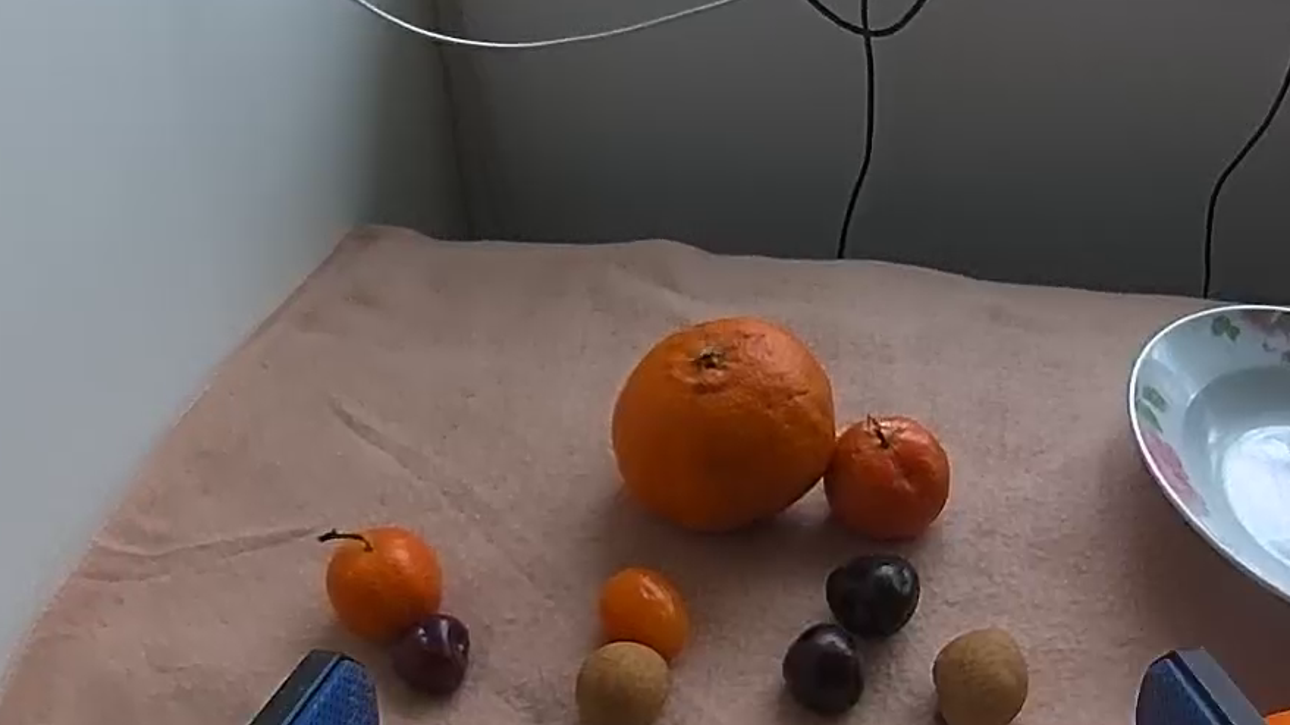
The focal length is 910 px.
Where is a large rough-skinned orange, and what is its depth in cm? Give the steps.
Pixel: (722, 421)
Endpoints: (615, 458), (831, 391)
Size in pixels = sqrt((831 - 615)^2 + (458 - 391)^2) = 226 px
True size ≈ 7.1 cm
Depth = focal length * true size / size in pixels = 910 * 7.1 / 226 = 28.6 cm
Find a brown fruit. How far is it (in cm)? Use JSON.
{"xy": [625, 680], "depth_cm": 23.1}
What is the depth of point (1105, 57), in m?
0.473
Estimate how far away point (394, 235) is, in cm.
44.5
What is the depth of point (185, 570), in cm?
26.9
